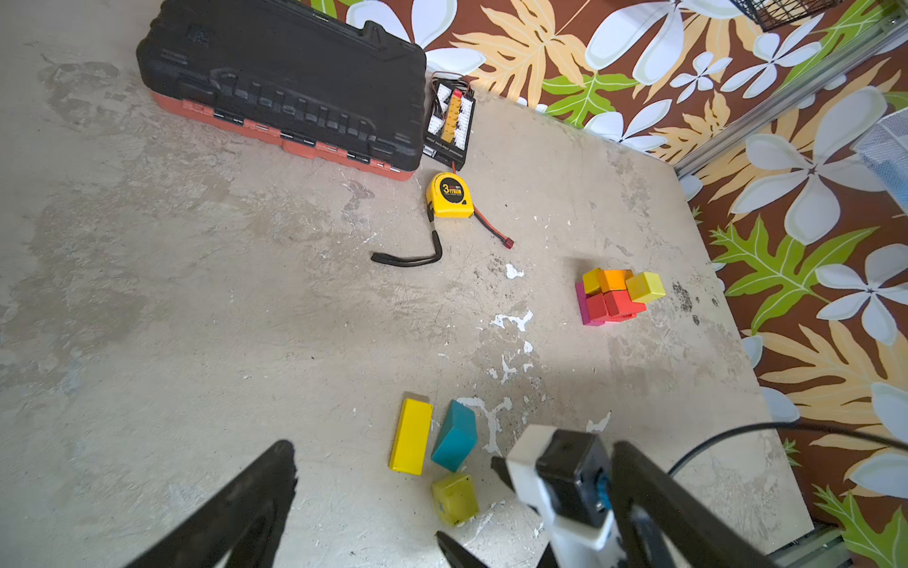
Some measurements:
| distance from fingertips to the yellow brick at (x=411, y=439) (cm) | 22 |
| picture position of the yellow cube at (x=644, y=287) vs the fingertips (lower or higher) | higher |
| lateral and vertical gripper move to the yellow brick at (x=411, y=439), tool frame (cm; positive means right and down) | -4, 17 |
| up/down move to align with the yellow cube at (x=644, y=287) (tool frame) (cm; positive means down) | 11 |
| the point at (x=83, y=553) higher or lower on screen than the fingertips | lower |
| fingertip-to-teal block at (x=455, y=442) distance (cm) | 23 |
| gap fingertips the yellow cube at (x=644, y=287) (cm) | 41 |
